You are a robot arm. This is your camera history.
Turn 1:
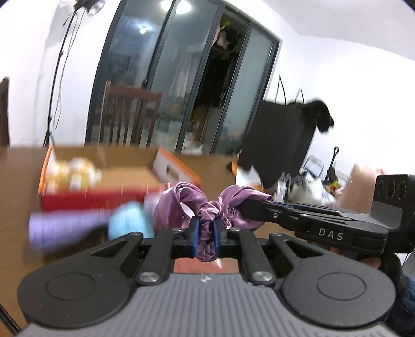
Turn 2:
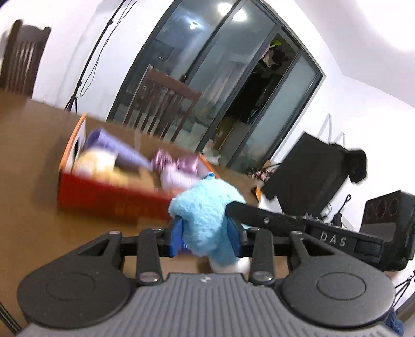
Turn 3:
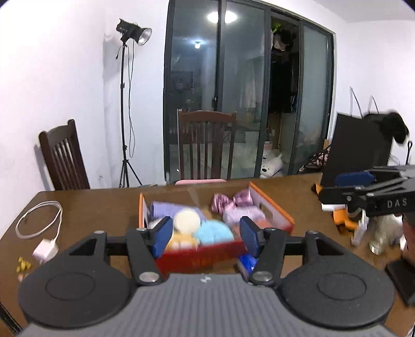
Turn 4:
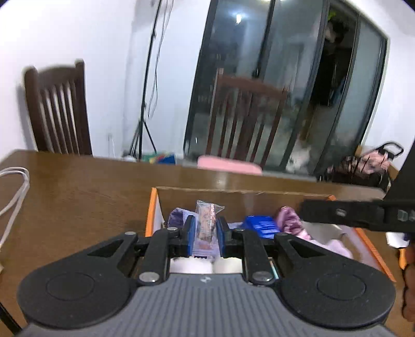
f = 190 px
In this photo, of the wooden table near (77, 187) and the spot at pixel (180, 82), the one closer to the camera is the wooden table near (77, 187).
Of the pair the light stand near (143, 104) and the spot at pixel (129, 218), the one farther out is the light stand near (143, 104).
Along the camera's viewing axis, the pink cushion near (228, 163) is 1.08 meters out.
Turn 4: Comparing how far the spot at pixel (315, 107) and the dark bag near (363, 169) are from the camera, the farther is the spot at pixel (315, 107).
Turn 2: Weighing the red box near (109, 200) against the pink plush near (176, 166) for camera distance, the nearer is the red box.
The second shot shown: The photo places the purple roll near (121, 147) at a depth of 0.37 meters.
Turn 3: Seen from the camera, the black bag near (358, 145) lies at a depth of 0.53 meters.
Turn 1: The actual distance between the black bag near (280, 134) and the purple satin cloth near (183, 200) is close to 0.62 meters.
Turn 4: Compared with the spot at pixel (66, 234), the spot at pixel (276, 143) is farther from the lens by 1.86 meters.
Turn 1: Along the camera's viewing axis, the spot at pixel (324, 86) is 2.26 meters out.
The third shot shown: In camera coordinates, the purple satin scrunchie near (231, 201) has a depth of 0.55 meters.
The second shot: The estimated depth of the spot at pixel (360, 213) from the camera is 1.91 meters.
